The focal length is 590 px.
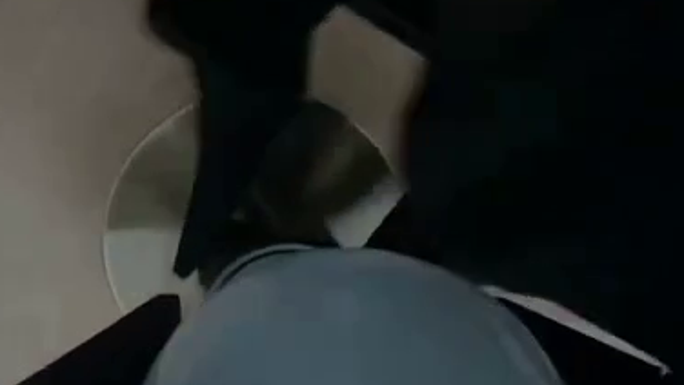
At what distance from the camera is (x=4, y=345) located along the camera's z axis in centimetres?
18.4

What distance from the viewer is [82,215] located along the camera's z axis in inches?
7.18

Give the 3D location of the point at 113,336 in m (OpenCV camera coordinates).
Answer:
(-0.033, 0.021, 0.082)

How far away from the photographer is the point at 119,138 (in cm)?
18.1

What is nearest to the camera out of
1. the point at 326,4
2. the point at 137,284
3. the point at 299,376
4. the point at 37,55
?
the point at 299,376

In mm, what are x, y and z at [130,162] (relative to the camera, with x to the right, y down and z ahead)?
(-68, -10, 183)

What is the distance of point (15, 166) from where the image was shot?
175mm

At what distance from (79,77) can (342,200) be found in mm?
90

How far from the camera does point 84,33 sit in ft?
0.566

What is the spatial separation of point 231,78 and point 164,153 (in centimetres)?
10.0

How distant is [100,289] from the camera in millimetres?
188

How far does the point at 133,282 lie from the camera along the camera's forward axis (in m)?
0.191

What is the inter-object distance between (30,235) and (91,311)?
3.2 cm

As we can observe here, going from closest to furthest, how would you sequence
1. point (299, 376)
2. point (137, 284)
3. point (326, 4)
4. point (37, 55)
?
point (299, 376) → point (326, 4) → point (37, 55) → point (137, 284)

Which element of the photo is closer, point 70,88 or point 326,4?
point 326,4

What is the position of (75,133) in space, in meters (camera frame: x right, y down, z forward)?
(-0.083, -0.019, 0.177)

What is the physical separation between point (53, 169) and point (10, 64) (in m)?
0.034

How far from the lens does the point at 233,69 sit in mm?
93

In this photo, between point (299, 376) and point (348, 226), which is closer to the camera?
point (299, 376)

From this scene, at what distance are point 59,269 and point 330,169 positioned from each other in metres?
0.094

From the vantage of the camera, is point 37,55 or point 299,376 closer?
point 299,376

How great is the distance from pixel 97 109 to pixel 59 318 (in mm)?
71

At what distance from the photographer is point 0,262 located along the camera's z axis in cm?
17.9
